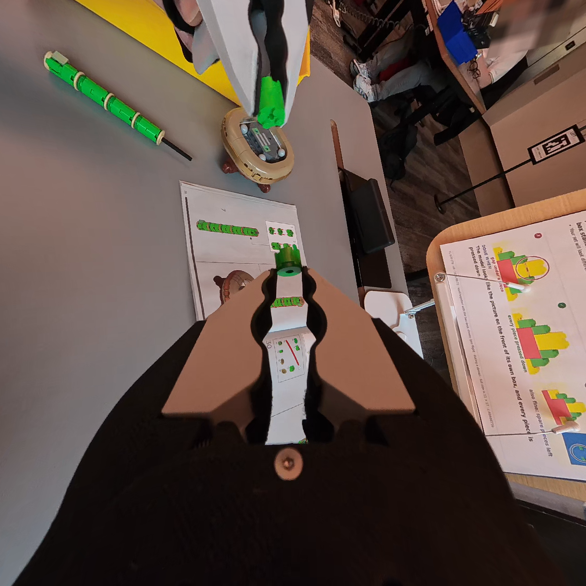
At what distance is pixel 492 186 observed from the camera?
4.973 m

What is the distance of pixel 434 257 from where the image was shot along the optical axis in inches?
14.14

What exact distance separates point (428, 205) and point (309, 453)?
3.167 metres

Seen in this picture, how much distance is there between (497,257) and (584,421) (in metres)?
0.196

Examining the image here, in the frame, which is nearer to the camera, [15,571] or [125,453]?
[125,453]

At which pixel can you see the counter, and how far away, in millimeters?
[95, 253], 228 millimeters

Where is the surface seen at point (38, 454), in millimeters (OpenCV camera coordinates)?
(-185, 118, 179)

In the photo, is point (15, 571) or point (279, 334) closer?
point (15, 571)

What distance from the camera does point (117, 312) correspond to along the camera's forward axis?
227mm

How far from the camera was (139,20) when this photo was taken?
28.1 centimetres

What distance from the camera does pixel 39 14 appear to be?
245 millimetres

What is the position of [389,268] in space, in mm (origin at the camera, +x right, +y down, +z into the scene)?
(209, -53, 533)

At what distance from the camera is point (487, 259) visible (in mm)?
321

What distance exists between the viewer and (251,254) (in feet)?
1.077

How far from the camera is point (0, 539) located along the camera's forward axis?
0.161 meters

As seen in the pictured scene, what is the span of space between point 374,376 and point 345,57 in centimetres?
313.9

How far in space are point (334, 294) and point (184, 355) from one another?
2.55 inches

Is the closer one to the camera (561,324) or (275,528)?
(275,528)
